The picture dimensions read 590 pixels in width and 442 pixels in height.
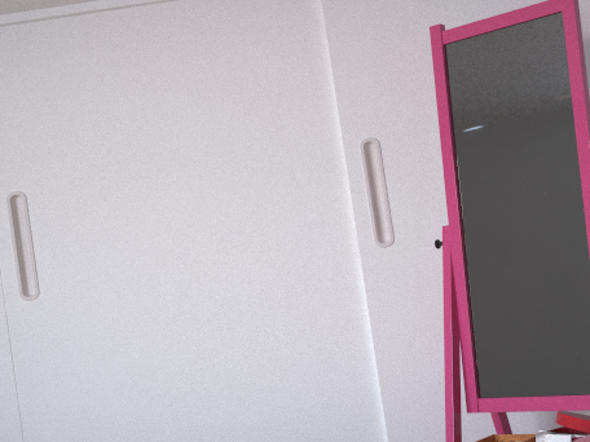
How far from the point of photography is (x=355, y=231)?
3624mm

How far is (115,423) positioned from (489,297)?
4.12 feet

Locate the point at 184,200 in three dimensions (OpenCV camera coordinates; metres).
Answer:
(-0.35, -0.06, 3.65)

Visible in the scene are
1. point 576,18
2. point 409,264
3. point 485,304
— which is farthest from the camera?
point 409,264

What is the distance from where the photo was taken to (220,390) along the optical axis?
363 cm

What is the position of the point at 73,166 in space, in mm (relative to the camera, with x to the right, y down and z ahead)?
(-702, -175, 3669)

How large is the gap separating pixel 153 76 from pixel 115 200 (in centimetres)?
41

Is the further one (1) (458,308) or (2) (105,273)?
(2) (105,273)

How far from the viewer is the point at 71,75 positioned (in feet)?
12.1

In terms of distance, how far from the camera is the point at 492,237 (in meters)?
3.23

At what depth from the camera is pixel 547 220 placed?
3.11m

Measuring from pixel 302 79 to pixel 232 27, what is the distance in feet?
0.91

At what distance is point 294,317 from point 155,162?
0.66 metres

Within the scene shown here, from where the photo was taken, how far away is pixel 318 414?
3617 millimetres

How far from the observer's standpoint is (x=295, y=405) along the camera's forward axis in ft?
11.9

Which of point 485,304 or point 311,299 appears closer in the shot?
point 485,304

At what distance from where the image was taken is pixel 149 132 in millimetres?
3659

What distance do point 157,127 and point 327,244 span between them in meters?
0.66

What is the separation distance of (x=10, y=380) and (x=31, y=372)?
2.7 inches

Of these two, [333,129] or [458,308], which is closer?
[458,308]

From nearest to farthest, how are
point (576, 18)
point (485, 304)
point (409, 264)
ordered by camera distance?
1. point (576, 18)
2. point (485, 304)
3. point (409, 264)

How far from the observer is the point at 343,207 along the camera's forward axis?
143 inches

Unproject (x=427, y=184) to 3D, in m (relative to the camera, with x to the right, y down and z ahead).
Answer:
(0.42, -0.12, 3.59)
